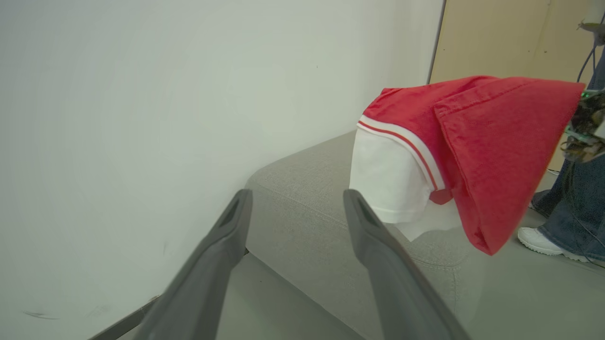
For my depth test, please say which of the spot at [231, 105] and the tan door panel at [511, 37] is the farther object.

the tan door panel at [511, 37]

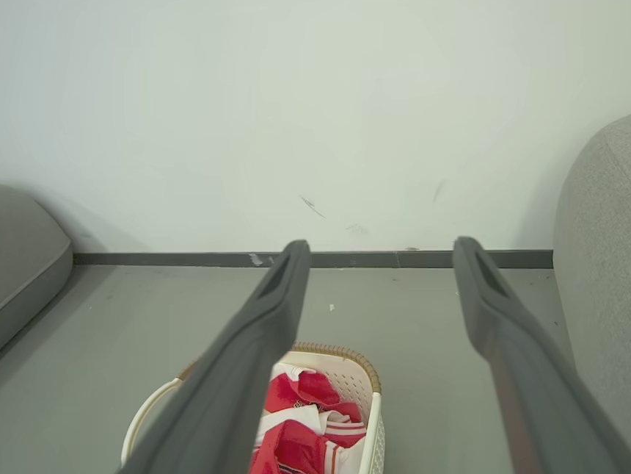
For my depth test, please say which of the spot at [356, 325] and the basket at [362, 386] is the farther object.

the spot at [356, 325]

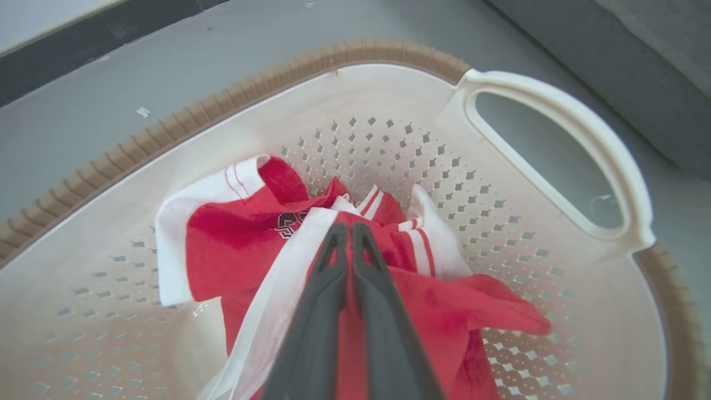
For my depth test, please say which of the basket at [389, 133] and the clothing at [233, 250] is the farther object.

the basket

